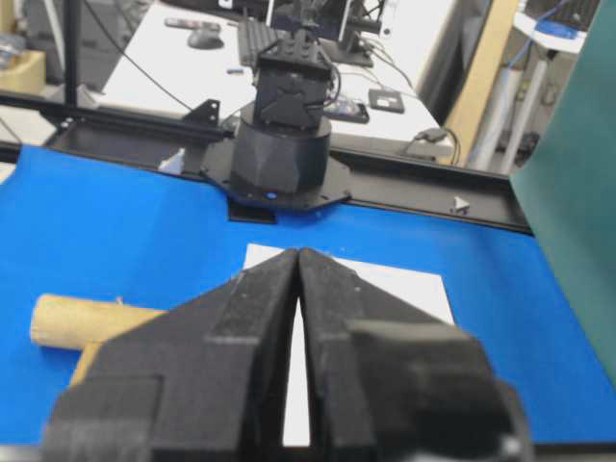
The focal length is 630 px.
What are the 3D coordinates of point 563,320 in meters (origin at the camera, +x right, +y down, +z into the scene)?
(0.269, 0.083, 0.649)

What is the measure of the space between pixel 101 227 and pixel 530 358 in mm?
459

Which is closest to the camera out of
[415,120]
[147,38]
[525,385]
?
[525,385]

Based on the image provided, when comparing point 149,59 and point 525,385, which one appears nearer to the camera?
point 525,385

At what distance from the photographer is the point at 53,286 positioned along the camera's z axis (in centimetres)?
58.1

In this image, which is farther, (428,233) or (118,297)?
(428,233)

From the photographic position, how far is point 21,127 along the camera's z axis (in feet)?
2.992

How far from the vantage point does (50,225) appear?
66.6 cm

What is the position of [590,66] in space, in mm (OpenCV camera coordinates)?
(331, -200, 722)

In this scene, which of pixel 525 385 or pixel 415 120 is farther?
pixel 415 120

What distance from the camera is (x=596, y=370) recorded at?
0.586 m

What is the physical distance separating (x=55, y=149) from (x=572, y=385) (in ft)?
2.219

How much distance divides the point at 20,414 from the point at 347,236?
405 mm

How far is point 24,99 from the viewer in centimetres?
91.5

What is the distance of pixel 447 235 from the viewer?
0.772m

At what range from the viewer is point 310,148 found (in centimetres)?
73.7

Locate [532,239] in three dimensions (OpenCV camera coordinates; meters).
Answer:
(0.290, -0.001, 0.792)

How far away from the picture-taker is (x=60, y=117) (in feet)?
3.024

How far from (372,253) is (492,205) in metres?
0.248

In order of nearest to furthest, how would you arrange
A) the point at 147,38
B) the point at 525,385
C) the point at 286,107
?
the point at 525,385
the point at 286,107
the point at 147,38

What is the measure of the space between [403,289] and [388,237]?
0.106 metres

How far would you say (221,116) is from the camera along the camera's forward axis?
1025 millimetres

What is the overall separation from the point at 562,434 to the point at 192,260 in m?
0.379
